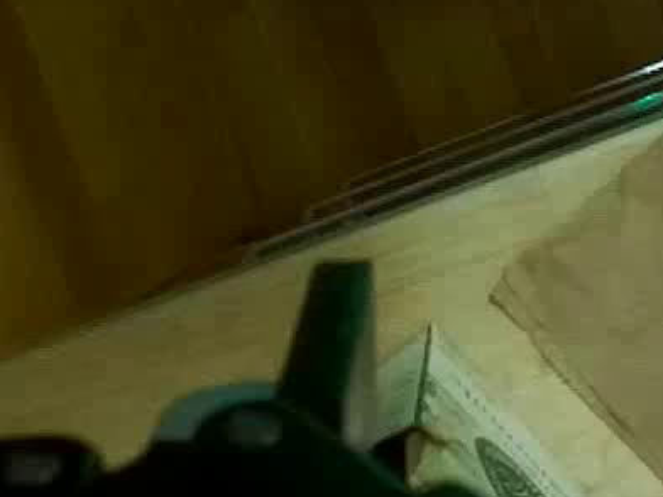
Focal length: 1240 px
**What's the distance to the point at (115, 264) from the camera position?
a) 4.4 feet
b) 2.4 feet**
a

**I need to know which is nearer the camera, the point at (151, 244) or the point at (273, 369).
a) the point at (151, 244)
b) the point at (273, 369)**
b

**Is the point at (149, 306) less than 3 feet out from the lens?
a) Yes
b) No**
a

**Give me the range from the camera to the point at (70, 240).
a) 3.0 feet
b) 4.4 feet
c) 2.1 feet
d) 6.4 feet**
b

**Let me know whether the point at (564, 181) is farther from the camera than 0.89 feet.
a) Yes
b) No**
a

**How far away from the viewer does the point at (567, 95) sit?
a) 4.1 feet
b) 7.2 feet**
a

**What's the spatial distance between the point at (151, 244) and the point at (567, 95)?
a) 5.1 feet
b) 2.8 feet
c) 1.5 feet
d) 9.4 feet**
c

